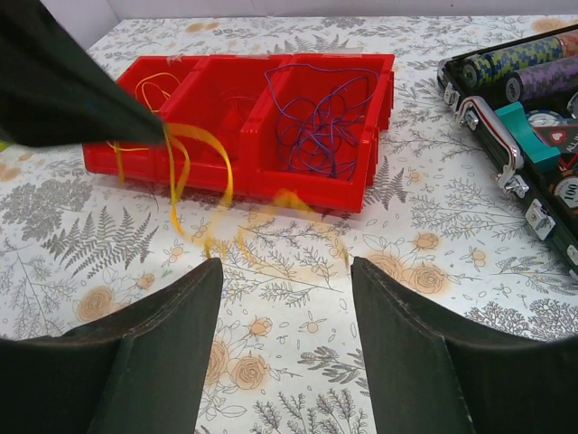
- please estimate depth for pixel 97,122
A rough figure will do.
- Looks like 0.19 m.
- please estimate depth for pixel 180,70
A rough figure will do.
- Looks like 0.49 m.
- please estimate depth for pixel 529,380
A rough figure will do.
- Looks like 0.04 m.
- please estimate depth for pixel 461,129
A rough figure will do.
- Looks like 0.40 m.
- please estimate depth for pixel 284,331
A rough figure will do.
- Looks like 0.31 m.
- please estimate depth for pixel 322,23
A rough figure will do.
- Looks like 0.62 m.
